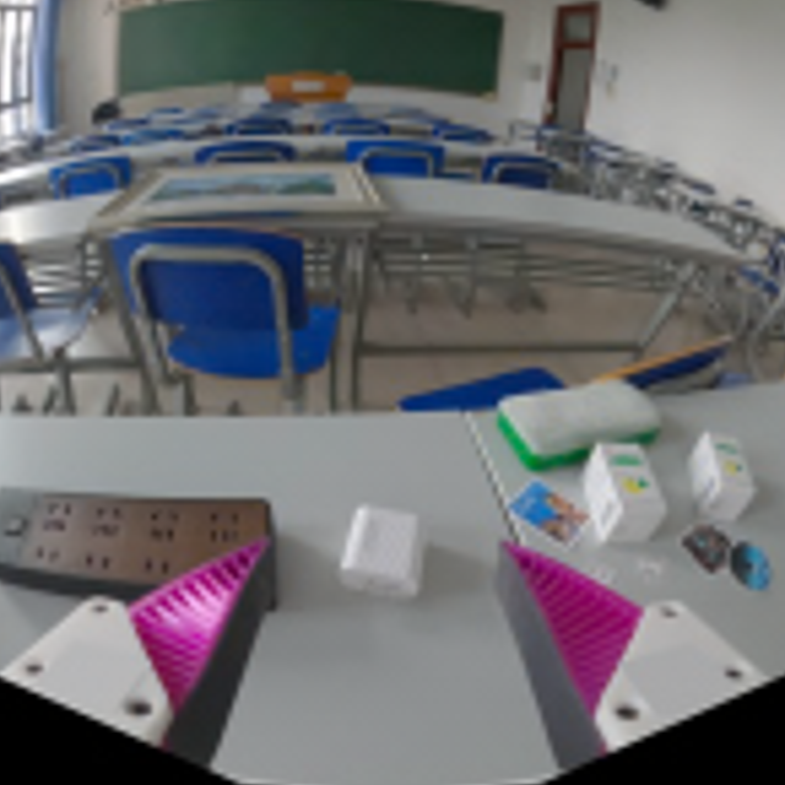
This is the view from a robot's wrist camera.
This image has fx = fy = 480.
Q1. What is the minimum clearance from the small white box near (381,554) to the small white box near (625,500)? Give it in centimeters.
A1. 13.7 centimetres.

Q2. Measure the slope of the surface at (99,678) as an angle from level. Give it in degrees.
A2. 32°.

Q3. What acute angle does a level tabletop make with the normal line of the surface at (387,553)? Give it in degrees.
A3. 84°.

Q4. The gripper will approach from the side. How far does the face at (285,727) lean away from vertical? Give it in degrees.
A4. 90°.

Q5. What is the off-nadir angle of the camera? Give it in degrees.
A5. 52°.

